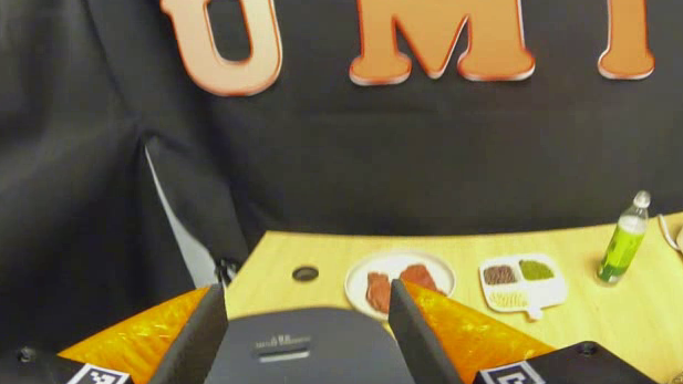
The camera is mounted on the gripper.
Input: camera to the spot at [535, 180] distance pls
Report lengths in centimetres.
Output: 69.7 centimetres
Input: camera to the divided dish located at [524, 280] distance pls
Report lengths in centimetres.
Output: 59.6 centimetres
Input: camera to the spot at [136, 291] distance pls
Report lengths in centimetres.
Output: 88.9 centimetres
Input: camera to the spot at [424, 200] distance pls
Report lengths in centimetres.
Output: 79.7 centimetres
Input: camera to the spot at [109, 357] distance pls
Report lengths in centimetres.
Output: 8.1 centimetres
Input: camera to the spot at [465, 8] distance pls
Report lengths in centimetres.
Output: 52.8 centimetres
